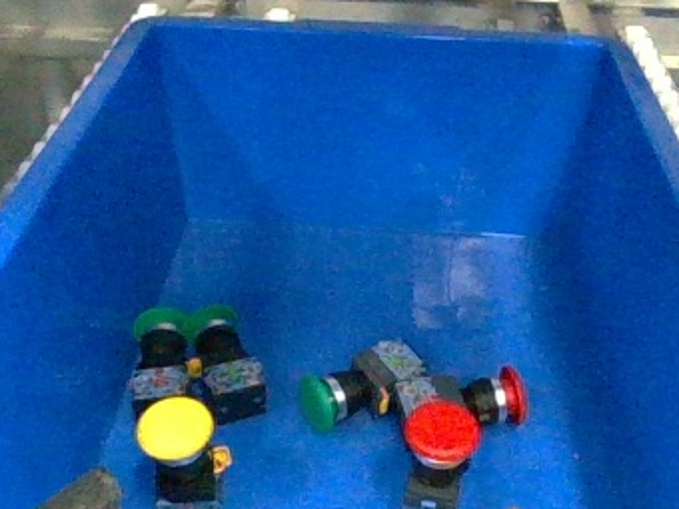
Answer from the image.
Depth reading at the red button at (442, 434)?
426 millimeters
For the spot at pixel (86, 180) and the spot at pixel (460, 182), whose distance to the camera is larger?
The spot at pixel (460, 182)
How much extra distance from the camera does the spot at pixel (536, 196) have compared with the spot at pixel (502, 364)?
113 millimeters
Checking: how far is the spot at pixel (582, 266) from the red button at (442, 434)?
221 millimeters
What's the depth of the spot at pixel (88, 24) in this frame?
1016 millimeters
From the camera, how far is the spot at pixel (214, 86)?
647 millimeters
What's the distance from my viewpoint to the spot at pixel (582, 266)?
587 millimeters
